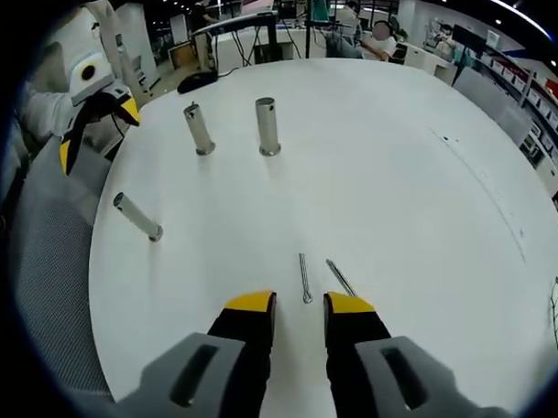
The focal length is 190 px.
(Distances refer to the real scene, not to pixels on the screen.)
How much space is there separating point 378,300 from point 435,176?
7.00 inches

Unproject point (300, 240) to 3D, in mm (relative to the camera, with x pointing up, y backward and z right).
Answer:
(-26, -158, 17)

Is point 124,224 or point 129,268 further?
point 124,224

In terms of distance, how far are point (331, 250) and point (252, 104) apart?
272 mm

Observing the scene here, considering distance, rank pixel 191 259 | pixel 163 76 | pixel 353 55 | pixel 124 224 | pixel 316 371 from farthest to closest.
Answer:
pixel 163 76, pixel 353 55, pixel 124 224, pixel 191 259, pixel 316 371

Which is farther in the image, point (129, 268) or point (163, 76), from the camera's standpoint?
point (163, 76)

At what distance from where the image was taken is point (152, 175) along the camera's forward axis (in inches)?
8.73

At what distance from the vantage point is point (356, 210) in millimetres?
169

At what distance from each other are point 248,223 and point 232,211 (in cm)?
2.2

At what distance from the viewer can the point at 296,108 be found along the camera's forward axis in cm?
27.7

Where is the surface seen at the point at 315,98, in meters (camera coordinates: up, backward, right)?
(0.196, -0.298, 0.062)

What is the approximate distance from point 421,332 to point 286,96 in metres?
0.38

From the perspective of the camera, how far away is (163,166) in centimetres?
22.9

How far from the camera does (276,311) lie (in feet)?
0.42

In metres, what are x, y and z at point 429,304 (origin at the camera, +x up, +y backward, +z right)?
(-0.081, -0.113, 0.126)

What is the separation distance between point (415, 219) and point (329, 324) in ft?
0.46

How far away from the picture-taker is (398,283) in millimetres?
128

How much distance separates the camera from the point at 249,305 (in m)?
0.10

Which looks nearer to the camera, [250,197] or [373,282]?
[373,282]

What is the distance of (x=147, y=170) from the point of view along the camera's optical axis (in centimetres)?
22.9

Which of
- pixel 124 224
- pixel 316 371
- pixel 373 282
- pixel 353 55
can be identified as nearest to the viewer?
pixel 316 371

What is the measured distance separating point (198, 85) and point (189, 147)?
0.28 m

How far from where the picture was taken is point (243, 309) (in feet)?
0.31
